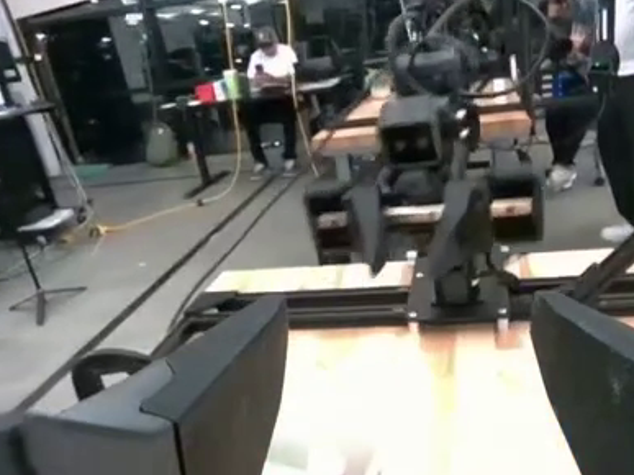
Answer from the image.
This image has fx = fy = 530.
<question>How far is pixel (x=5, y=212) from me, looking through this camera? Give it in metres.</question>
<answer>3.75m</answer>
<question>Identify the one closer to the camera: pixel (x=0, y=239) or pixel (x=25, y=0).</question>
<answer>pixel (x=0, y=239)</answer>
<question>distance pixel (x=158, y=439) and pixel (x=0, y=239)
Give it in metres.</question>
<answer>4.41m</answer>
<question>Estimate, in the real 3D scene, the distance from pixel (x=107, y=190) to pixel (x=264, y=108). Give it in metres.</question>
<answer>1.87m</answer>
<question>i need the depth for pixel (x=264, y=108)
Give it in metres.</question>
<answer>3.94m</answer>
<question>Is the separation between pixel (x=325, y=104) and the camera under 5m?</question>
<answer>yep</answer>
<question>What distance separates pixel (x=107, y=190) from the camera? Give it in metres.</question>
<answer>4.93m</answer>
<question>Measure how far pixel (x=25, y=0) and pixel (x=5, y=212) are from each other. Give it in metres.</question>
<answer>2.23m</answer>
